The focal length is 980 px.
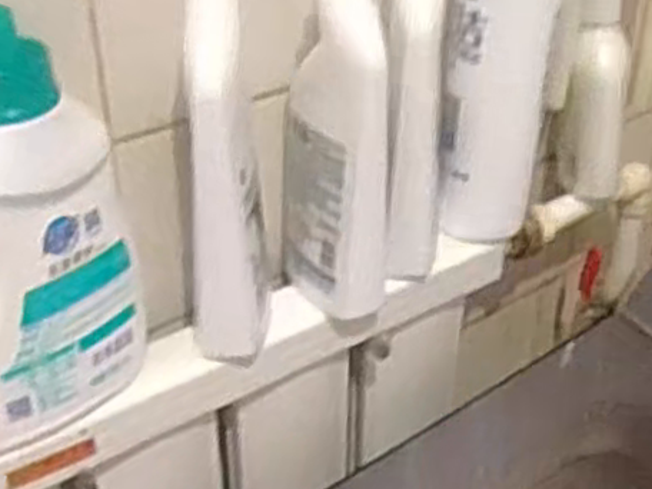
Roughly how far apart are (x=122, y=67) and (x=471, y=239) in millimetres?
308

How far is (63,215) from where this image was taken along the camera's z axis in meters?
0.539

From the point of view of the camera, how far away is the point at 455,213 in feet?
2.449

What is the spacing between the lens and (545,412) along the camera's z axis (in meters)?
0.944

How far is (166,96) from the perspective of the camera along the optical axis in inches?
24.42

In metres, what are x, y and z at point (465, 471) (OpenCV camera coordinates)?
(0.133, 0.216, 0.930)

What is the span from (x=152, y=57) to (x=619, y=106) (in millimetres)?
409

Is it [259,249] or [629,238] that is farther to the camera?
[629,238]

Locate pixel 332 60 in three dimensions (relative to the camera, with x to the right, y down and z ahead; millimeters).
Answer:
(4, -110, 582)

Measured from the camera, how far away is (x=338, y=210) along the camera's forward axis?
2.067ft

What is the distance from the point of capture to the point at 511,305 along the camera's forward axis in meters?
0.986

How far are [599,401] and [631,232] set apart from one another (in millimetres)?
169

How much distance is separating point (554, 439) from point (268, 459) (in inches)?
12.46

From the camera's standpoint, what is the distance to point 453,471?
926mm

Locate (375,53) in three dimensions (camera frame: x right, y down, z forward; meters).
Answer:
(0.029, -0.113, 0.573)

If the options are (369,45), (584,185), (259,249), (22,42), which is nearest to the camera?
(22,42)

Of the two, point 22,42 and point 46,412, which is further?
point 46,412

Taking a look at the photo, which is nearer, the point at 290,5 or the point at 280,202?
the point at 290,5

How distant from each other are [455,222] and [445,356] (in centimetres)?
13.7

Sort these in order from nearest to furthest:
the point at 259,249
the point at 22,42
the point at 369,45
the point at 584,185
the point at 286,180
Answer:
the point at 22,42 → the point at 369,45 → the point at 259,249 → the point at 286,180 → the point at 584,185

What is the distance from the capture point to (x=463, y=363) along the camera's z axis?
97.9 centimetres

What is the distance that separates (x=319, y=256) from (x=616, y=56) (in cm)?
31.7

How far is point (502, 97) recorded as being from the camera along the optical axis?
70.4 cm
